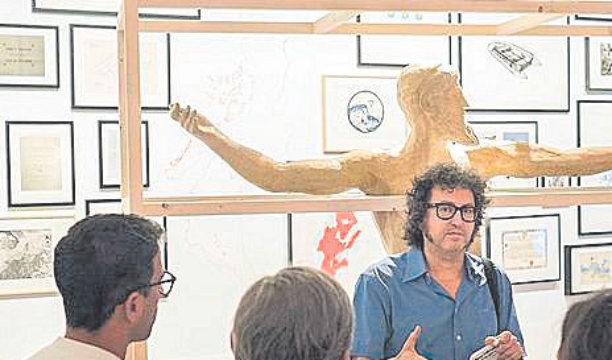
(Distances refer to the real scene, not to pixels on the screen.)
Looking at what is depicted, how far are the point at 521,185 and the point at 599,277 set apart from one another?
0.67 metres

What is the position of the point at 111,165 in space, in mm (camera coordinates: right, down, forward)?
(-858, -62, 5319)

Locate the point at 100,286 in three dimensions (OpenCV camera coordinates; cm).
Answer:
(-37, 19, 217)

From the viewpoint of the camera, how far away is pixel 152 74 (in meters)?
5.39

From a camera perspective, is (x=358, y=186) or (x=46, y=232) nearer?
(x=358, y=186)

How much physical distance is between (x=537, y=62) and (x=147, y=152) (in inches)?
87.2

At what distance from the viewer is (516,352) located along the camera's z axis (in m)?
3.00

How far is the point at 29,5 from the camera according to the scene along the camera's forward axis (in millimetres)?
5204

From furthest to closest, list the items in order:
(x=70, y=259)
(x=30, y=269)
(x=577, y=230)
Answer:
(x=577, y=230) → (x=30, y=269) → (x=70, y=259)

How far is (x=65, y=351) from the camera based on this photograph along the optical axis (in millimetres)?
2115

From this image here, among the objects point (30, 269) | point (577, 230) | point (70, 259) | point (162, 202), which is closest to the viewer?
point (70, 259)

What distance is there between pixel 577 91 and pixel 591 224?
2.42ft

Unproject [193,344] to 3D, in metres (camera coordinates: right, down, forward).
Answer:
(-0.51, 0.74, 5.37)

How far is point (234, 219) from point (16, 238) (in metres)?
0.98

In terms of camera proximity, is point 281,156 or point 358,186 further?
point 281,156

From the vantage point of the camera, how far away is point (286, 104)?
566 centimetres

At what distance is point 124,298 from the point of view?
2177 mm

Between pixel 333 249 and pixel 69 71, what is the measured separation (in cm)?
148

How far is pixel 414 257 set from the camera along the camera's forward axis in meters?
3.17

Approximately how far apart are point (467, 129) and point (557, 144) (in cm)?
260

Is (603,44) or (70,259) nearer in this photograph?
(70,259)

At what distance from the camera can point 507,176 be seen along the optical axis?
3.92 meters

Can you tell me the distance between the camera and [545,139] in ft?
20.9
